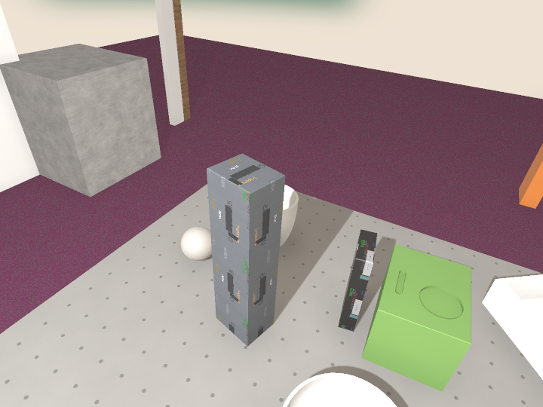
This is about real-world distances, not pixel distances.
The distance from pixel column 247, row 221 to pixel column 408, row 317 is 163 millimeters.
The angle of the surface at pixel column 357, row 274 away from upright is 0°.
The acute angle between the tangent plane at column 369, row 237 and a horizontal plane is 0°.
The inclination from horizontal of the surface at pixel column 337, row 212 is 0°.
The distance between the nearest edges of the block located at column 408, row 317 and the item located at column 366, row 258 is 15 millimeters.
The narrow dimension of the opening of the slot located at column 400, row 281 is 7 millimeters.
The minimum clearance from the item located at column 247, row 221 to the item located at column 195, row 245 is 68 millimeters.
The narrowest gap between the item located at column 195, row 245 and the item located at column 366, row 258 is 166 millimeters.
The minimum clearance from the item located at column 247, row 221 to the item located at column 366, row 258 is 69 millimeters.
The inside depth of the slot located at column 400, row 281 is 3 millimeters.
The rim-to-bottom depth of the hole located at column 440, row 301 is 3 millimeters.
